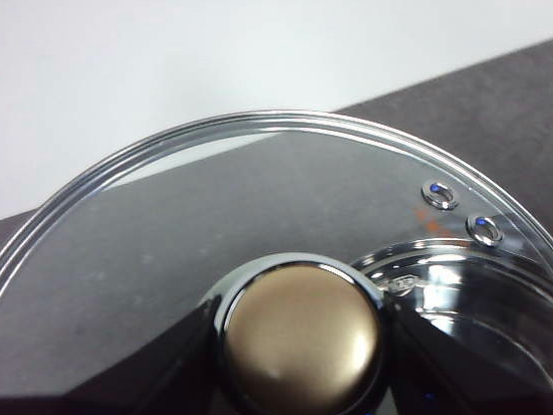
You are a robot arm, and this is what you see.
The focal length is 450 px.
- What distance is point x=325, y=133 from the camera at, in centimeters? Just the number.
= 20.0
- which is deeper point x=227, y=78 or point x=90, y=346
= point x=227, y=78
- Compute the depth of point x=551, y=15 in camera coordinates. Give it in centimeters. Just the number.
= 83.7
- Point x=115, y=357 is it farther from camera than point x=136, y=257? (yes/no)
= No
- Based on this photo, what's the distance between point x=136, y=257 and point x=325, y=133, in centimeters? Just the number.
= 46.0
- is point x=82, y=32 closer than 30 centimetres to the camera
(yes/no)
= No
